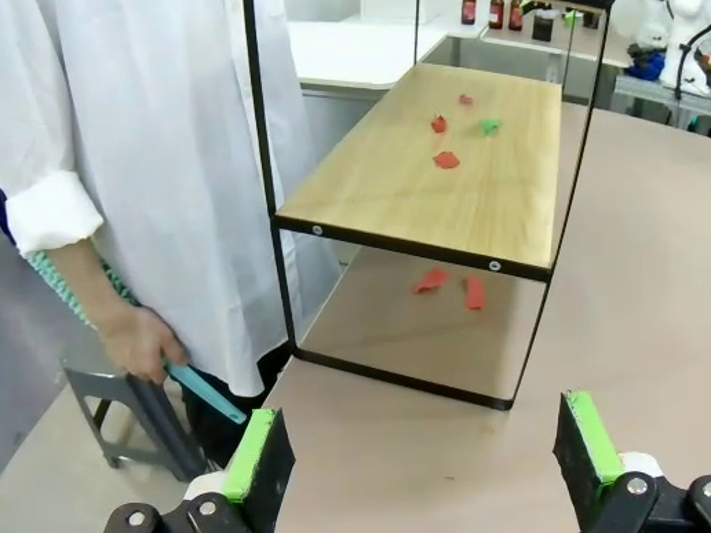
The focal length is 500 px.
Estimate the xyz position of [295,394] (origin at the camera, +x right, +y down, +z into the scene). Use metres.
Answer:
(-0.054, 0.114, 0.435)

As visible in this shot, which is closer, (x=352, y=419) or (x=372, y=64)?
(x=352, y=419)

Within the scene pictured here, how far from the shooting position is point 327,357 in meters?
0.458

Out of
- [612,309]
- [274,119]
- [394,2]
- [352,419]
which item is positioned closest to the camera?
[352,419]

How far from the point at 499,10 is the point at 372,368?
2109 mm

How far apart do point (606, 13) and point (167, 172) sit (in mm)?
412

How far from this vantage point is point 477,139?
1.480ft

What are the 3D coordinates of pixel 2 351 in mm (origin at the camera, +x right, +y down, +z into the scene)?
(-1357, 324, 1563)

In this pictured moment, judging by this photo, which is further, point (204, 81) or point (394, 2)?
point (394, 2)

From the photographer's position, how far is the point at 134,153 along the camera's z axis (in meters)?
0.457

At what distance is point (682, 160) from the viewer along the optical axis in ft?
2.544

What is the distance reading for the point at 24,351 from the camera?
5.150ft

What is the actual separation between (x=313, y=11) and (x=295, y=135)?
56.84 inches

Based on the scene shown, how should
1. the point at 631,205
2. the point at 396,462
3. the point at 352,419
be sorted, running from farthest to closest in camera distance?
the point at 631,205 > the point at 352,419 > the point at 396,462

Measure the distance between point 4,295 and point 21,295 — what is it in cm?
10.7

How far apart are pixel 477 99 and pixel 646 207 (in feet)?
1.090

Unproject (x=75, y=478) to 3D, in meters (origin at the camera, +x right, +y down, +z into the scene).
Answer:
(-0.829, 0.615, 1.216)

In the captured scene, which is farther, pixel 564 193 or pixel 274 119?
pixel 564 193

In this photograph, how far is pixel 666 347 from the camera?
0.447 m

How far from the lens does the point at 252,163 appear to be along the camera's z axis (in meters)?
0.551

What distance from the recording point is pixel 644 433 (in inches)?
14.71

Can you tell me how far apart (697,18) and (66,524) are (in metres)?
2.715

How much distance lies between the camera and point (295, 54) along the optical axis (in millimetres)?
1263
